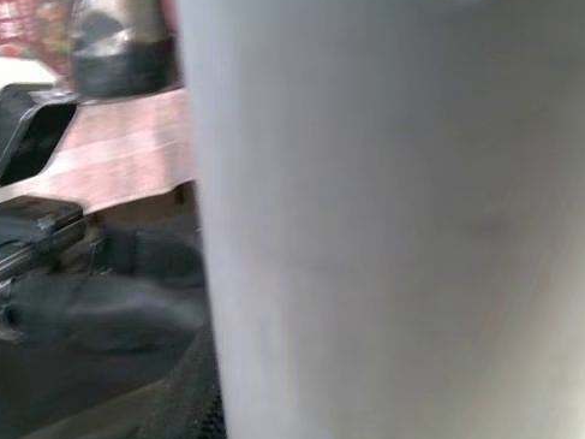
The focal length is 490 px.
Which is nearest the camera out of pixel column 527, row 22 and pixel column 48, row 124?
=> Pixel column 527, row 22.
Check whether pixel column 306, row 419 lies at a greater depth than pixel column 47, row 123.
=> Nope.
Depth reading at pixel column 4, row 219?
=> 207mm.
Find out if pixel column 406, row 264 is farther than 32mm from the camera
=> Yep.
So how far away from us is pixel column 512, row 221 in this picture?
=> 47mm.
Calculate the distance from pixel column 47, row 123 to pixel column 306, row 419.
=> 197mm.
